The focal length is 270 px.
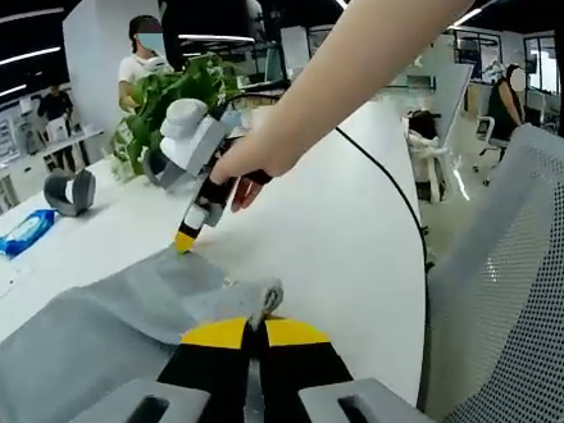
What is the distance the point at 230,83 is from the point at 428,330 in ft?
2.425

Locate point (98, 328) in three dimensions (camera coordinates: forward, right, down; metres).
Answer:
(0.227, -0.198, 0.134)

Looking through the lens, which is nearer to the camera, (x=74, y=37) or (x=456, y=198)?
(x=456, y=198)

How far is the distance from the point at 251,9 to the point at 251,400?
2071mm

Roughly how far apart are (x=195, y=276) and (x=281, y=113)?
0.210 metres

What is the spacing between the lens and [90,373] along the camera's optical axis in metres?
0.179

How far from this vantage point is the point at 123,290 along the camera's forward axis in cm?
28.1

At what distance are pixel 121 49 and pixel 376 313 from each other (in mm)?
3639

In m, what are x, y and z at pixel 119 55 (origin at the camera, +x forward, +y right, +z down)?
(2.451, -1.949, -1.867)

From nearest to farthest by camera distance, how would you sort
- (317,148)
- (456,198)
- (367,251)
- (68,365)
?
(68,365) < (367,251) < (317,148) < (456,198)

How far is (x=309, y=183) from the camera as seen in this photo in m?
0.525

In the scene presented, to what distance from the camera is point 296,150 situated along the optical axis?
0.254 m

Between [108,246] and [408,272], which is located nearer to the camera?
[408,272]

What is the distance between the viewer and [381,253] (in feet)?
1.052

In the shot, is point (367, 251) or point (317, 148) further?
point (317, 148)

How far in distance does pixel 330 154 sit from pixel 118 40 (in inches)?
130.53

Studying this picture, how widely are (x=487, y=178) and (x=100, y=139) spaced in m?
4.466

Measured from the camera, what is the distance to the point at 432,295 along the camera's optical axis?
250 millimetres

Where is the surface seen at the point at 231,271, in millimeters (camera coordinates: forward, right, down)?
(322, -61, 73)

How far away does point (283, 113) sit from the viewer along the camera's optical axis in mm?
233

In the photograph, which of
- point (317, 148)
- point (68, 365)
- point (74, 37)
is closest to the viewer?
point (68, 365)

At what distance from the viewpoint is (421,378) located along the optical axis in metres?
0.177

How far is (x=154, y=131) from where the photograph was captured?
0.569 m
